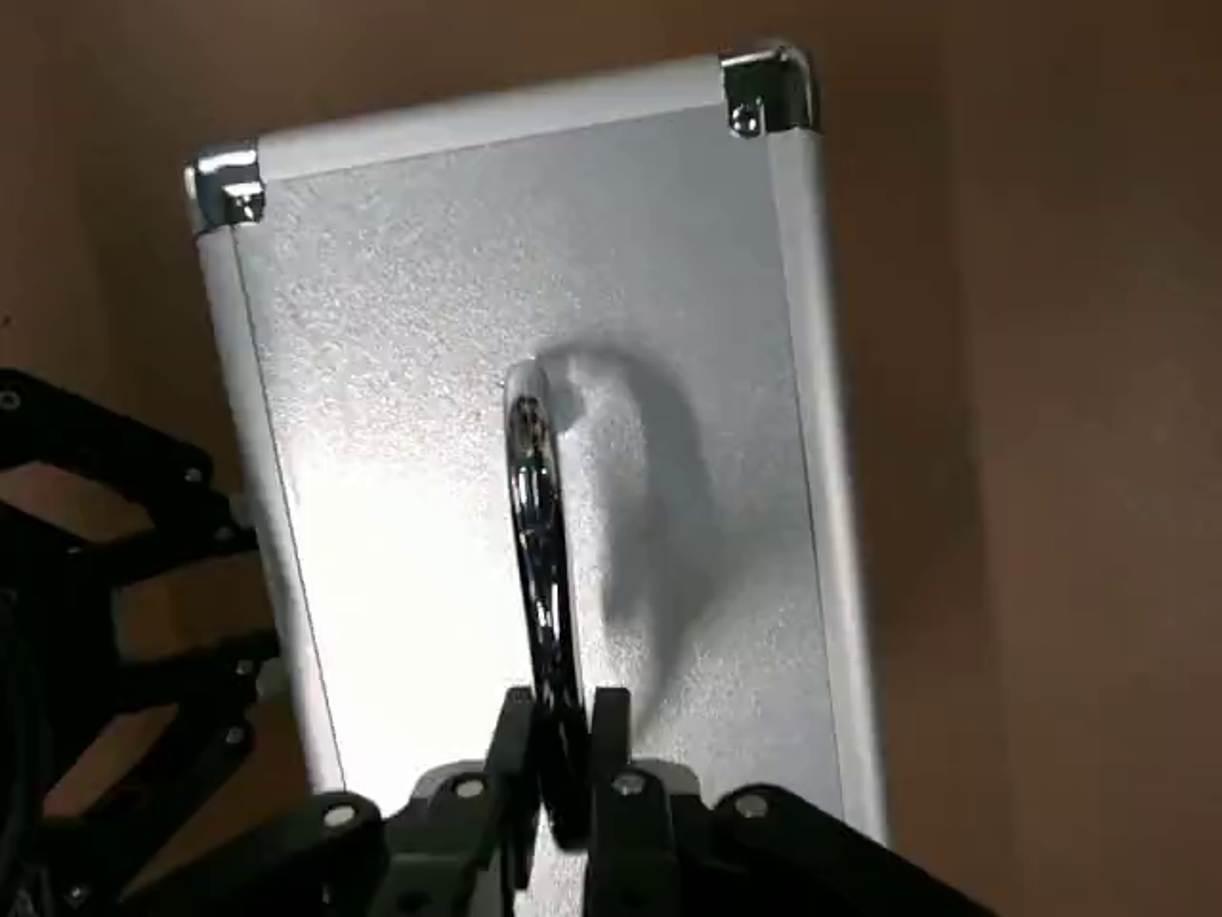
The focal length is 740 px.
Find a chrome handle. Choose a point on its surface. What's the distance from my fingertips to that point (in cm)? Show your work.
Where the fingertips would meet: at (572, 721), depth ≈ 15.6 cm
Chrome handle: at (537, 497), depth ≈ 14.0 cm
Forward = object depth − fingertip depth = 14.0 − 15.6 = -1.6 cm
Right of the fingertips ≈ -0.6 cm
Down from the fingertips ≈ -4.8 cm
Distance = √(forward² + right² + down²) = √((-1.6)² + (-0.6)² + (-4.8)²) = 5.1 cm
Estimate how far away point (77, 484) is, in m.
0.365
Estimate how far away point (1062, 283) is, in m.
0.321
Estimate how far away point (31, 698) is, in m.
0.178
